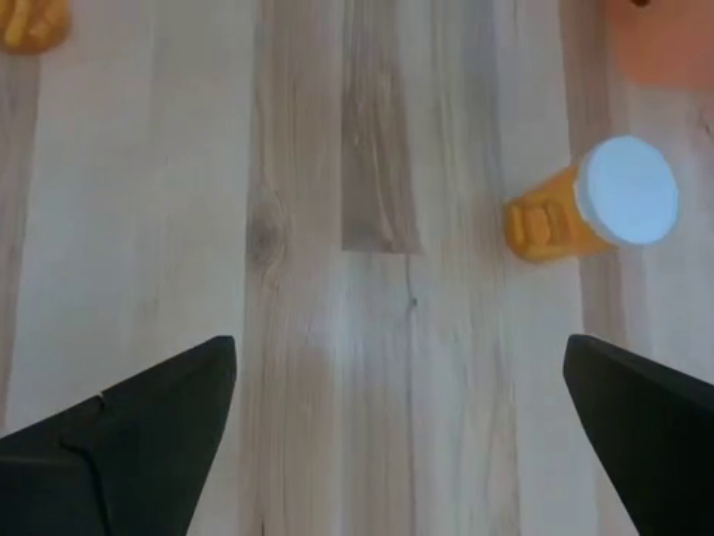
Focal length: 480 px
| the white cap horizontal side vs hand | right |
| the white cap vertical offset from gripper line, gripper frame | up: 2 cm |
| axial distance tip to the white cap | 9 cm |
